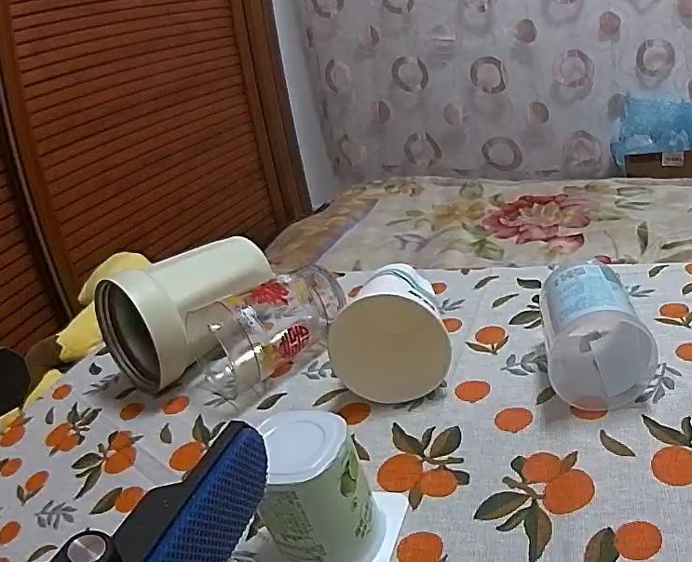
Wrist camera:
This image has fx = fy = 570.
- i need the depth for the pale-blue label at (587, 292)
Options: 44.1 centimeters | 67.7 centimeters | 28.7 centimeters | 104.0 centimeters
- 28.7 centimeters
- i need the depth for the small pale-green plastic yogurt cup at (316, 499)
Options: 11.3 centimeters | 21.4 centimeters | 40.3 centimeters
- 21.4 centimeters
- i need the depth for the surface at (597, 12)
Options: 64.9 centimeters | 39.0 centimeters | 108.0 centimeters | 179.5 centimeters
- 179.5 centimeters
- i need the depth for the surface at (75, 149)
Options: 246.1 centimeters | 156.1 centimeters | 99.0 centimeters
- 99.0 centimeters
